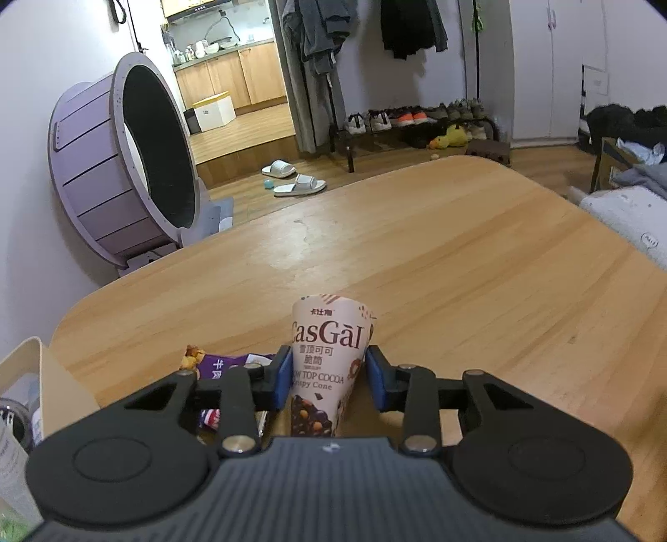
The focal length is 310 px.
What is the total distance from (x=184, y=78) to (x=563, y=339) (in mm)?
3461

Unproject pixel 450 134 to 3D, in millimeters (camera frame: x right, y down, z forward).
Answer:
(718, -875, 1614)

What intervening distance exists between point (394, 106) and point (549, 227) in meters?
1.835

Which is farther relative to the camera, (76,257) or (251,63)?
(251,63)

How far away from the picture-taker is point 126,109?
102.9cm

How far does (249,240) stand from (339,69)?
1.728 m

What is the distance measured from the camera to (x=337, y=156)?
175.6cm

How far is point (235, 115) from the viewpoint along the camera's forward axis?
280.2 centimetres

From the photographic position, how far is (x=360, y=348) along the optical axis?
0.131 meters

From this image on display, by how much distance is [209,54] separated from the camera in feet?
7.642

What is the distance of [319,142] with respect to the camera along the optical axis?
67.23 inches

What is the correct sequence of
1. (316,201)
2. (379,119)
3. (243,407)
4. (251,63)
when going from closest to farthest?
1. (243,407)
2. (316,201)
3. (379,119)
4. (251,63)

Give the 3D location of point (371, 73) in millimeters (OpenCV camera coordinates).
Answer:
(248, -1250, 1565)

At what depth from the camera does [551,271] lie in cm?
19.5

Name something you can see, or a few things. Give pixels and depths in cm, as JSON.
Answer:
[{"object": "cone-shaped snack pack", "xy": [329, 359], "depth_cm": 12.3}]

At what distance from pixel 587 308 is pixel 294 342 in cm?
20.0

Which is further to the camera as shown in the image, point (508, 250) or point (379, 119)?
point (379, 119)

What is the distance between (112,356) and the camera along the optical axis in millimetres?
205
